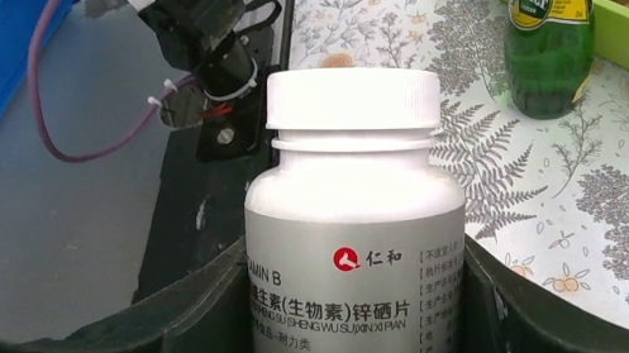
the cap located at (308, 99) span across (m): 0.012
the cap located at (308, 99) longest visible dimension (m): 0.036
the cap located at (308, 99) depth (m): 0.097
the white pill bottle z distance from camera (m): 0.093
